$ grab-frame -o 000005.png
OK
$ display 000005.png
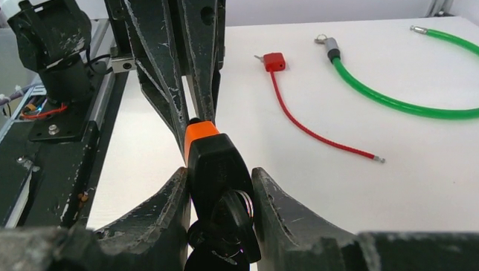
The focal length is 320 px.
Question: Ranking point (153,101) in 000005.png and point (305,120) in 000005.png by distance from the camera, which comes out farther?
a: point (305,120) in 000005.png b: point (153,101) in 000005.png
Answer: a

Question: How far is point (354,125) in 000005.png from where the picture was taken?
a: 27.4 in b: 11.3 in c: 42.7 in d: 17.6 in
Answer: d

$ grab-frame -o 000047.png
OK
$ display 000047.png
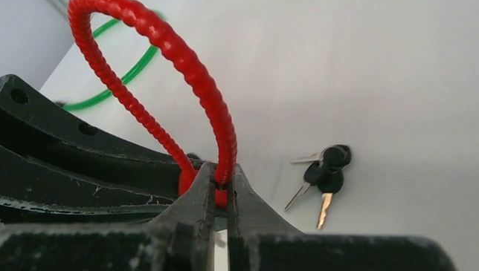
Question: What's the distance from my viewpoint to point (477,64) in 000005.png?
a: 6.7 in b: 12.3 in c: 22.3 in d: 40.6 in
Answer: c

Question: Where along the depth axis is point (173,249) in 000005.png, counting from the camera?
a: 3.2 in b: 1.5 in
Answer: a

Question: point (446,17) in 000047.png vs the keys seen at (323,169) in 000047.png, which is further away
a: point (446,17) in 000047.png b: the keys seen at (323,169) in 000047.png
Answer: a

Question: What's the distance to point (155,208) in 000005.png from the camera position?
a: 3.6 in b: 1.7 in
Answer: a

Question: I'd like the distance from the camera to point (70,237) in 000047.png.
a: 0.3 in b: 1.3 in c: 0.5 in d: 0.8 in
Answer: b

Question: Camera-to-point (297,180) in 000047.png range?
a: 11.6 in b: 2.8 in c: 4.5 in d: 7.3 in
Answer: a

